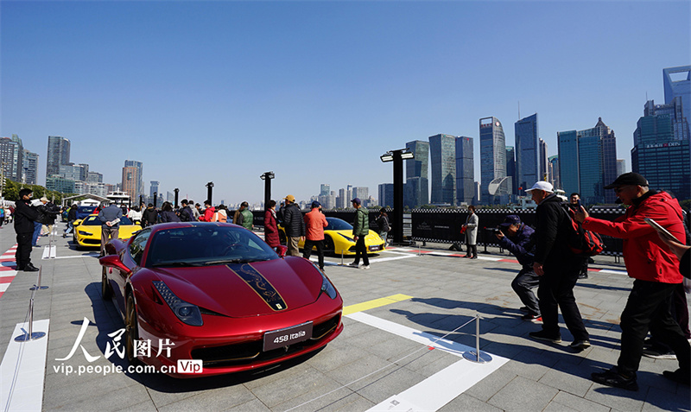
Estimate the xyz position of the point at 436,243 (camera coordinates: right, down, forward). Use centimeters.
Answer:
(429, 175, 1528)

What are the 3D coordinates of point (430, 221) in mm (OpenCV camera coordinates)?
(3966, 725, 15125)

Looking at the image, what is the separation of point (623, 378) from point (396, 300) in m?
3.19

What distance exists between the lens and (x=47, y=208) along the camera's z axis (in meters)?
8.55

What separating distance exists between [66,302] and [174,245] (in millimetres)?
3214

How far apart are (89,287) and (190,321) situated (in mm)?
5474

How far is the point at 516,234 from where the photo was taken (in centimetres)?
467

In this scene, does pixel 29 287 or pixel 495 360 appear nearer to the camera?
pixel 495 360

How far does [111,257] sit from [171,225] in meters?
0.72

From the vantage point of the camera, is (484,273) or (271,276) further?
(484,273)

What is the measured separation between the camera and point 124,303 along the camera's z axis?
337 cm

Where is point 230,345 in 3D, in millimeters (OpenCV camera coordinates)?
(-868, 1053, 2441)

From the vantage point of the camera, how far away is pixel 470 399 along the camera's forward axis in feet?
8.30

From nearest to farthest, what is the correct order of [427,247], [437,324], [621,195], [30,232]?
[621,195], [437,324], [30,232], [427,247]

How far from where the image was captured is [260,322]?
8.29 feet

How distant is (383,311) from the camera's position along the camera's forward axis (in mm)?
4887

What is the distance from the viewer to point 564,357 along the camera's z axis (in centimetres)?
333

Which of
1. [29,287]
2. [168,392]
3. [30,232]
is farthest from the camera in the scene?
[30,232]

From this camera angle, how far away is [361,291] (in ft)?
20.2

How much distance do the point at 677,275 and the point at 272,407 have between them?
332 cm

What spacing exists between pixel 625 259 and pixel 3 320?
24.0 ft

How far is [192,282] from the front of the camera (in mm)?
2932

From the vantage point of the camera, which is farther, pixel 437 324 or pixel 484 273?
pixel 484 273
